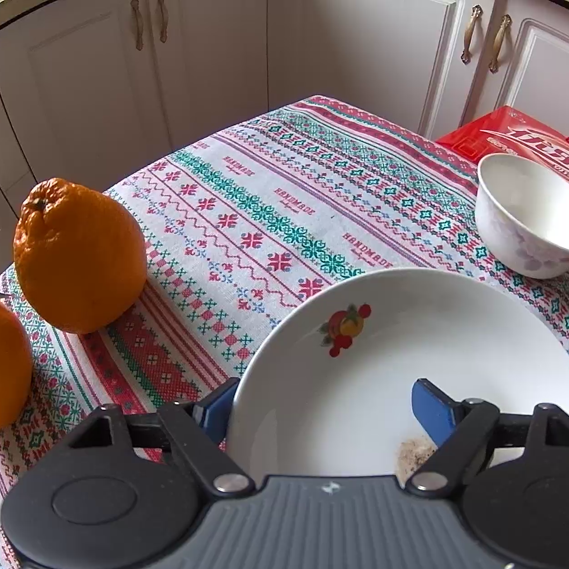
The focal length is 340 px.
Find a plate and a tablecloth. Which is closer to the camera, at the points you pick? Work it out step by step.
Plate: pixel (425, 344), depth ~ 16.8 cm
Tablecloth: pixel (262, 213), depth ~ 24.0 cm
Depths: 16.8 < 24.0
Answer: plate
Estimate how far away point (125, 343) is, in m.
0.172
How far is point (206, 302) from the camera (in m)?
0.193
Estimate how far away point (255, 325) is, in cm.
18.7
